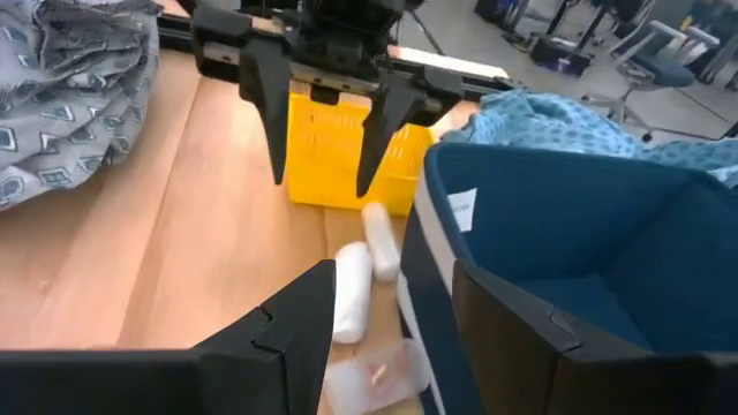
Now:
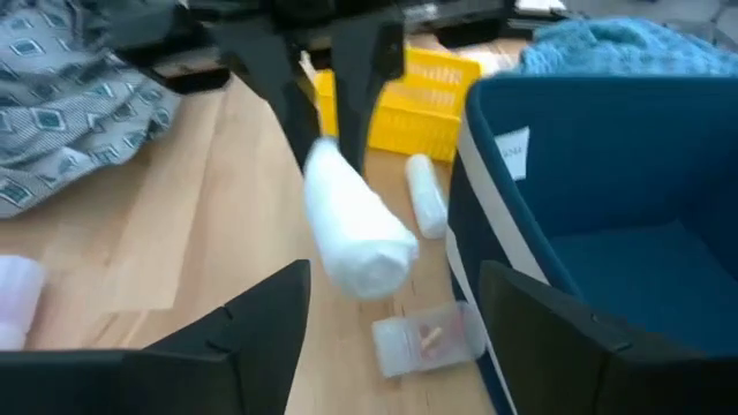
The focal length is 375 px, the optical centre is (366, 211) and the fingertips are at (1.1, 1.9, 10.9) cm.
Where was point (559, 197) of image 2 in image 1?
[498, 249]
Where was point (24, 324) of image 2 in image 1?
out of view
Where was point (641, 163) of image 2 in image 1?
[567, 223]
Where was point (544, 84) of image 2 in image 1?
[492, 153]
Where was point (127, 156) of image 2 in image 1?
[80, 180]
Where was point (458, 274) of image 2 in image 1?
[406, 314]
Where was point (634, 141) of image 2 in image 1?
[562, 205]
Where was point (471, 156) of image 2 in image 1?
[425, 209]
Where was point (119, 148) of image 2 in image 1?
[72, 171]
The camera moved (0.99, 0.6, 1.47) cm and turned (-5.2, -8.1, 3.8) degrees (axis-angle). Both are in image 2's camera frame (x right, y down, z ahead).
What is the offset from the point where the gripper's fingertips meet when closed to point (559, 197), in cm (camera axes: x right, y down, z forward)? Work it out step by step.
In image 1: (498, 249)
Lens distortion: small
Corrected for the turn = (498, 249) rotated by (5.2, 8.1, -3.8) degrees = (562, 205)
Parallax in y = 205 - 197 = 8 px, too small to triangulate
Depth ~ 27.4 cm
Right of the camera ~ 14.3 cm
Down from the camera ~ -1.0 cm
Offset = (right, down, depth) - fingertips = (14.3, -1.0, 27.4) - (1.1, 1.9, 10.9) = (13.2, -2.9, 16.5) cm
Between the fingers? no
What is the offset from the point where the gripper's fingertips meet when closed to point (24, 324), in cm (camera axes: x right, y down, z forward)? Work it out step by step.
In image 1: out of view, so can't triangulate
Depth ~ 20.8 cm
Right of the camera = (x - centre x) * depth / focal length = (24 - 366) * 20.8 / 375 = -19.0 cm
Down from the camera = (y - centre y) * depth / focal length = (324 - 211) * 20.8 / 375 = 6.3 cm
Offset = (right, down, depth) - fingertips = (-19.0, 6.3, 20.8) - (1.1, 1.9, 10.9) = (-20.1, 4.4, 9.9) cm
Between the fingers? no
